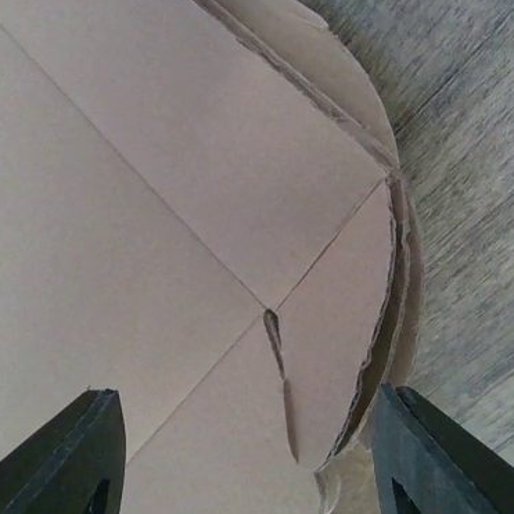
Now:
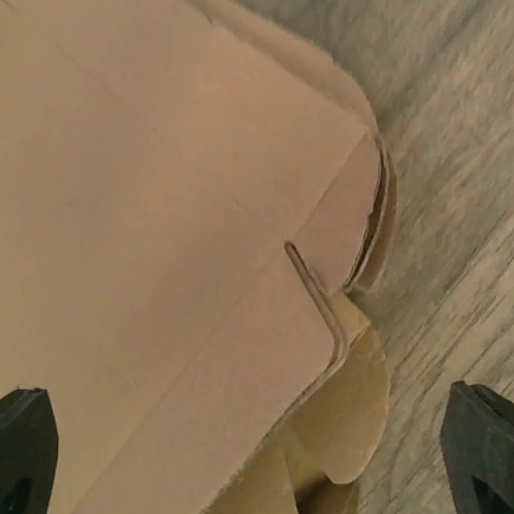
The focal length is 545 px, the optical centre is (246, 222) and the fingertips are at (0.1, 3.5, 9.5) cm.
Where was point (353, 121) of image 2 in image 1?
[368, 161]
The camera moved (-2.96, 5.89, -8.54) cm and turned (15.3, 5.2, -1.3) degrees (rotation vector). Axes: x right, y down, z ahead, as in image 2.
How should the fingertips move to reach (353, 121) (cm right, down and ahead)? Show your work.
Same point in image 1: (368, 161)
Lens distortion: small
Without the rotation = (368, 161) rotated by (-15.3, -5.2, 1.3) degrees = (317, 310)
Parallax in y = 310 - 121 = 189 px
Pixels from centre = 310 - 222 = 88 px
Depth = (focal length * move down - pixels from centre * move ahead) / parallax = (545 * 5.89 - 88 * (-8.54)) / 189 = (3210.05 - (-751.52)) / 189 = 3961.57 / 189 = 21.0 cm
Right of the camera = (x - centre x) * depth / focal length = (353 - 246) * 21.0 / 545 = 4.1 cm
Down from the camera = (y - centre y) * depth / focal length = (121 - 222) * 21.0 / 545 = -3.9 cm
Offset = (right, down, depth) - fingertips = (4.1, -3.9, 21.0) - (0.1, 3.5, 9.5) = (4.0, -7.4, 11.5) cm
Would closing now pinch that exact spot? no
